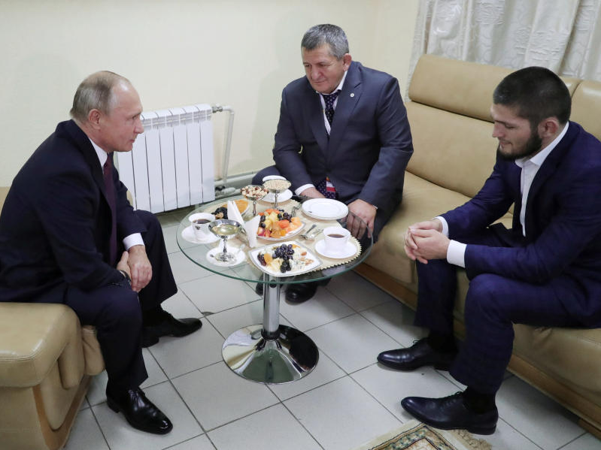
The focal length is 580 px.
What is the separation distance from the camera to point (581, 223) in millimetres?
1891

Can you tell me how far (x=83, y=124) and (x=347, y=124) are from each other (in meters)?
1.29

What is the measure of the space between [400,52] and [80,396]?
299cm

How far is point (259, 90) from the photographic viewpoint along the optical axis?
12.2 ft

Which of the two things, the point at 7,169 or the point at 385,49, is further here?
the point at 385,49

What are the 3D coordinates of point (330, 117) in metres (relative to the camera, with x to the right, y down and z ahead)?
(0.15, -0.53, 2.85)

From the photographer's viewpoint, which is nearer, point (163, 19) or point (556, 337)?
point (556, 337)

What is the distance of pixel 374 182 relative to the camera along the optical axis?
8.96 ft

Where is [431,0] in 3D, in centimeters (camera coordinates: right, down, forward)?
(81, -140, 361)

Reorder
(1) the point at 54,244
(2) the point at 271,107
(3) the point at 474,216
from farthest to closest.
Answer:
(2) the point at 271,107 > (3) the point at 474,216 > (1) the point at 54,244

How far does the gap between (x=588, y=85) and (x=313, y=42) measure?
1.28m

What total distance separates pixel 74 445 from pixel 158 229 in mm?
870

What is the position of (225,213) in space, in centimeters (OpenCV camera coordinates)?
(-30, -5, 232)

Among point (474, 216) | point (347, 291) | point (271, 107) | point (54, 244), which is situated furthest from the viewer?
point (271, 107)

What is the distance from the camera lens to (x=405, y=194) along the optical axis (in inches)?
121

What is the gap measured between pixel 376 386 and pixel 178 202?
5.74ft

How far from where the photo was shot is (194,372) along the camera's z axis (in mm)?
2392

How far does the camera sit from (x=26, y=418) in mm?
1796

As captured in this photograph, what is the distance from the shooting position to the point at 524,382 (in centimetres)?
242

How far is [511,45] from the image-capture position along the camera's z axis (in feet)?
11.0

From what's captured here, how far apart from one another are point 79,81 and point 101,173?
1.32 metres

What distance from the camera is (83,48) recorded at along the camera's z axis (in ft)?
9.94

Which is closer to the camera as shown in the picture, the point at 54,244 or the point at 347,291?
the point at 54,244
